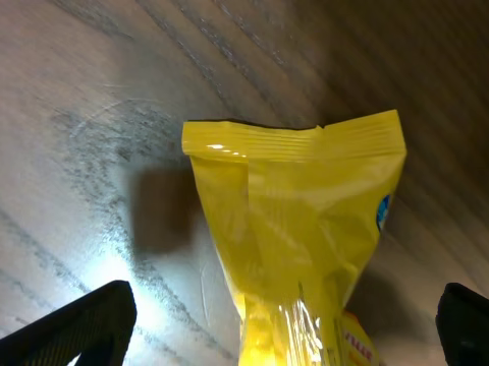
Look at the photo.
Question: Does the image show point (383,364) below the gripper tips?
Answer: Yes

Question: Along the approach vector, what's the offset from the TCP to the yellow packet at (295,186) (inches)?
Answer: About 0.4 inches

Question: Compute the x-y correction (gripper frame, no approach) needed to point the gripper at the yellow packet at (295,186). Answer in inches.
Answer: Right by 0.2 inches, up by 1.2 inches

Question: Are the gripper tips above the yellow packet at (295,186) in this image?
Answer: No

